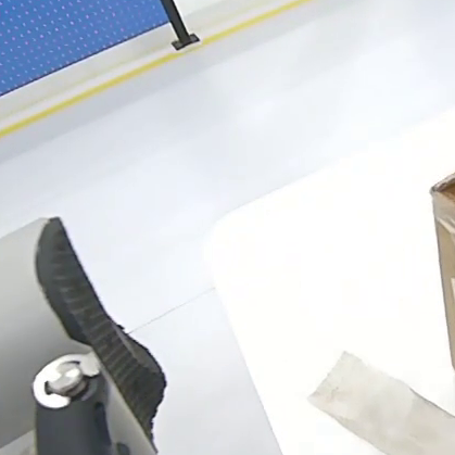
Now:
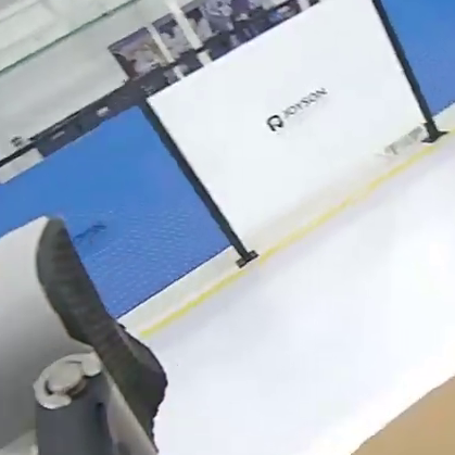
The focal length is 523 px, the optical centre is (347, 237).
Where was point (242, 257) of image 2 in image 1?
[180, 39]
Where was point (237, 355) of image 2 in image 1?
[179, 134]
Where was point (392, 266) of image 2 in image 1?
[355, 69]
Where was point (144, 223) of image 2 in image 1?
out of view
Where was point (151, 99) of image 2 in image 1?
out of view
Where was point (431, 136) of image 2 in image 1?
out of view
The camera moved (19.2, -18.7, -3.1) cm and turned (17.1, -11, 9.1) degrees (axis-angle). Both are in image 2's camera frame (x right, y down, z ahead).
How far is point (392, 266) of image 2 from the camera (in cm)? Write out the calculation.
Same point in image 1: (355, 69)
Lens distortion: small
Corrected for the turn = (355, 69) rotated by (-17.1, 11, -9.1) degrees = (440, 222)
Shift in x = 440 - 392 = 48 px
Pixels from centre = 440 - 347 = 93 px
Depth = (focal length × move right - pixels from centre × move ahead) / shift = (523 × 19.2 - 93 × (-3.1)) / 48 = (10041.6 - (-288.3)) / 48 = 10329.9 / 48 = 215.2 cm
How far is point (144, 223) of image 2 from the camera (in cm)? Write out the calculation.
Same point in image 1: out of view, so can't triangulate
Depth ≈ 272.8 cm
